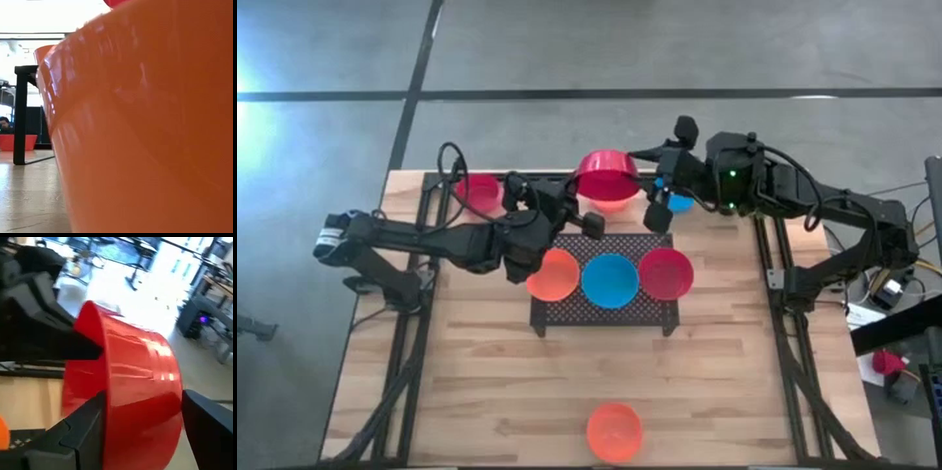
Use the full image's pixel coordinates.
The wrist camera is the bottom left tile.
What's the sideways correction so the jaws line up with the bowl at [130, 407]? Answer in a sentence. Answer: That's 0.4 in left.
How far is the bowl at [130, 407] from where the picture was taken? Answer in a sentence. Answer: That's 3.9 in.
